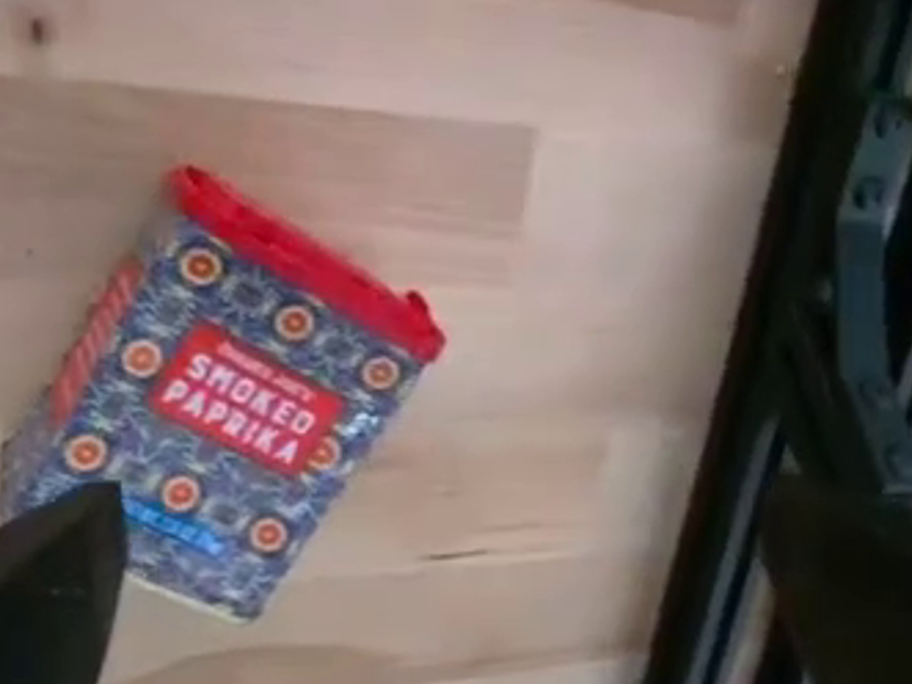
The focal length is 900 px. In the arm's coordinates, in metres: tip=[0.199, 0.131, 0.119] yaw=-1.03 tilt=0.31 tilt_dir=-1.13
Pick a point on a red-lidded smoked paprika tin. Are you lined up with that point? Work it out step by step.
Red-lidded smoked paprika tin: pixel (227, 395)
Going straight down, the gripper lands at: (308, 312)
Offset right in the image ≈ -0.017 m
Offset up in the image ≈ -0.017 m
Image right, in the arm's axes = (cos(yaw), sin(yaw)) = (cos(-1.03), sin(-1.03)) = (0.515, -0.857)
Image up, in the arm's axes = (-sin(yaw), cos(yaw)) = (0.857, 0.515)
Move = offset right × image right + offset up × image up = -0.017 × (0.515, -0.857) + (-0.017) × (0.857, 0.515) = (-0.023, 0.006) m
Goal = tip + move = (0.199, 0.131) + (-0.023, 0.006) = (0.176, 0.137) m
Distance to move = √((-0.023)² + 0.006²) = 0.024 m
Lined up (within 0.02 m)? 0.024 ≥ 0.02, so no
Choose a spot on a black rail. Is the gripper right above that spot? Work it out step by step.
Black rail: pixel (800, 299)
Going straight down, the gripper lands at: (308, 312)
Offset right in the image ≈ 0.150 m
Offset up in the image ≈ -0.019 m
Image right, in the arm's axes = (cos(yaw), sin(yaw)) = (cos(-1.03), sin(-1.03)) = (0.515, -0.857)
Image up, in the arm's axes = (-sin(yaw), cos(yaw)) = (0.857, 0.515)
Move = offset right × image right + offset up × image up = 0.150 × (0.515, -0.857) + (-0.019) × (0.857, 0.515) = (0.061, -0.138) m
Goal = tip + move = (0.199, 0.131) + (0.061, -0.138) = (0.260, -0.007) m
Distance to move = √(0.061² + (-0.138)²) = 0.151 m
Lined up (within 0.02 m)? 0.151 ≥ 0.02, so no
